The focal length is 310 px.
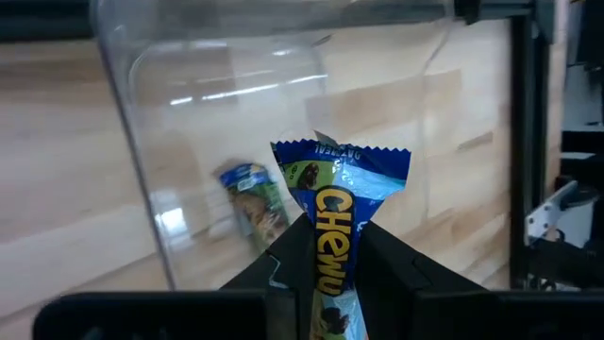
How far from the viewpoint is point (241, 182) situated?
0.672 feet

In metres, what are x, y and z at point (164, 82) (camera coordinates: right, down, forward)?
(-0.086, -0.056, 0.188)

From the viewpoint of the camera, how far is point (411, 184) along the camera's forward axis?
1.089ft

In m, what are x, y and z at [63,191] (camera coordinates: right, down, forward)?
(-0.134, 0.010, 0.169)

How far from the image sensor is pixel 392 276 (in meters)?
0.065

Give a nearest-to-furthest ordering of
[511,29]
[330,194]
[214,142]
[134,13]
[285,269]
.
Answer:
[285,269], [330,194], [134,13], [214,142], [511,29]

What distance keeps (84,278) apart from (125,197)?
0.171ft

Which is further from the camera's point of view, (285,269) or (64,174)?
(64,174)

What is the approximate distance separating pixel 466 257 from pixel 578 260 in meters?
0.159

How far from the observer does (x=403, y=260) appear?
0.070m

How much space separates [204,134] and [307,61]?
0.326 ft

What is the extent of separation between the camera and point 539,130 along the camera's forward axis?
44.6cm

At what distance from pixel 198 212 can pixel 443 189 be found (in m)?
0.284

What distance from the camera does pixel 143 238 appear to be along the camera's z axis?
194mm

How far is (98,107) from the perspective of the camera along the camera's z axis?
172 millimetres

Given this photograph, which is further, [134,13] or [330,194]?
[134,13]

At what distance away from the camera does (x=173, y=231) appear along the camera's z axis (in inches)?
8.00

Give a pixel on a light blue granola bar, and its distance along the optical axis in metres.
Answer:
[342, 179], 0.086 metres
